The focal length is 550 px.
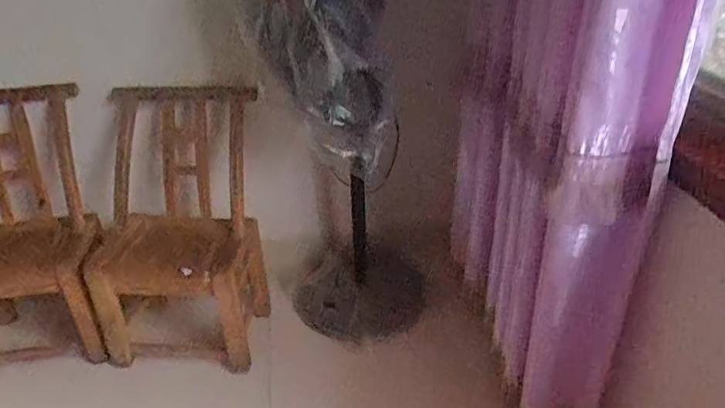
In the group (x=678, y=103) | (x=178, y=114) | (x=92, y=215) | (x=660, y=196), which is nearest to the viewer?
(x=678, y=103)

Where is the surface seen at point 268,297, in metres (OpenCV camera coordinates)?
(-0.325, 0.325, 1.914)

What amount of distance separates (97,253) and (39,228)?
0.872 feet

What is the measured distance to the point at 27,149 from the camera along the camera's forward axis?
5.747 feet

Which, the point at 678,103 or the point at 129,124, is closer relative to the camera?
the point at 678,103

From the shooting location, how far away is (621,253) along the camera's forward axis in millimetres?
1068

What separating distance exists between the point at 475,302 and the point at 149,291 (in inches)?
39.45

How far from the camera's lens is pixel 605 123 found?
1002 mm

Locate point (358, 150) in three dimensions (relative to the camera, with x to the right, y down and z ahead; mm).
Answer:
(-12, -146, 1507)

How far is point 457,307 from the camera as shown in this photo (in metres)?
1.647

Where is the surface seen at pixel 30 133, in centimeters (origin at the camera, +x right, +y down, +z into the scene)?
(-105.0, -22.4, 175.0)

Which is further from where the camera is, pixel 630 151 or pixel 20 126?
pixel 20 126

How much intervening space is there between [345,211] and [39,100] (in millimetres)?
1049

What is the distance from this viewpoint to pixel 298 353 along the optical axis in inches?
70.47

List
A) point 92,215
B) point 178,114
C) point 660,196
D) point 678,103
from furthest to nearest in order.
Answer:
point 92,215 > point 178,114 > point 660,196 > point 678,103

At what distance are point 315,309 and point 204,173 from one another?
595 millimetres

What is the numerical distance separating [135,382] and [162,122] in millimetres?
851

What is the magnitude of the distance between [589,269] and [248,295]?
3.874 feet

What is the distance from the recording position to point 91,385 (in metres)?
1.808

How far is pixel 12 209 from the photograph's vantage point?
1.812 m

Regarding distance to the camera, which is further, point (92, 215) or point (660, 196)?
point (92, 215)

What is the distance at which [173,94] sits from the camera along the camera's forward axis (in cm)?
169.4

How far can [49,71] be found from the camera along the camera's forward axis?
1677 millimetres
